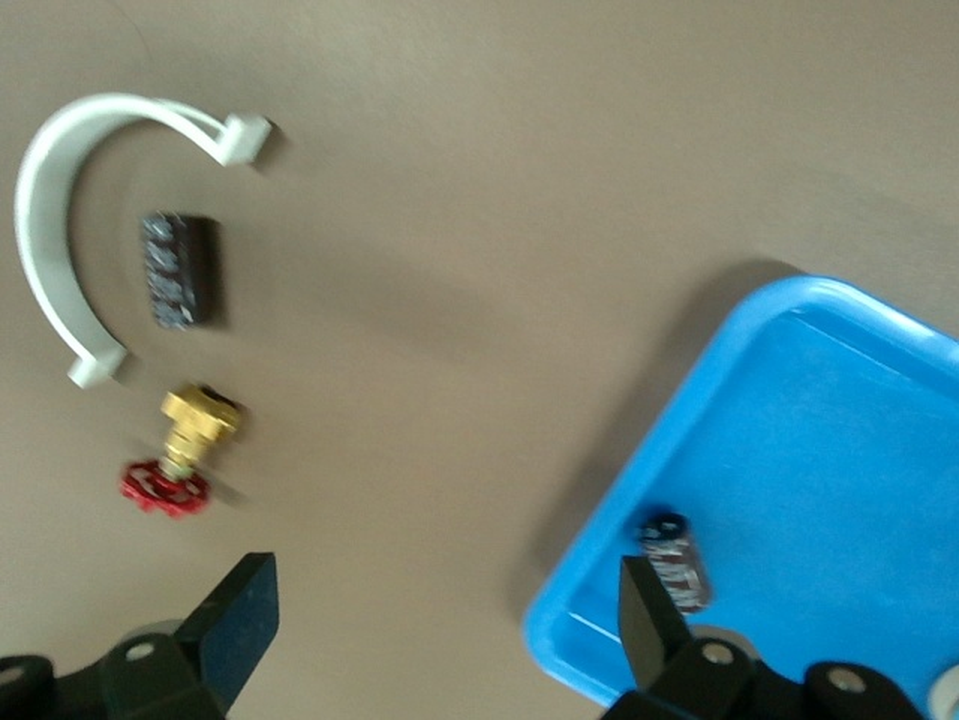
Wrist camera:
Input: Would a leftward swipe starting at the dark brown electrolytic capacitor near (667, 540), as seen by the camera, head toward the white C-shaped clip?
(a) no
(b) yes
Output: (b) yes
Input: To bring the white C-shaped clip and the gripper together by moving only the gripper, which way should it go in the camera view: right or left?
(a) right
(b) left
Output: (b) left
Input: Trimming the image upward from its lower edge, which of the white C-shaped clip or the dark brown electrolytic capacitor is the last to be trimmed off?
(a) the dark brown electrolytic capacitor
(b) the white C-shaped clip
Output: (b) the white C-shaped clip
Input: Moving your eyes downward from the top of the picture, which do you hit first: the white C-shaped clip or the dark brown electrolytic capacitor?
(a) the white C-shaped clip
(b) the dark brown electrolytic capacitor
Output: (a) the white C-shaped clip
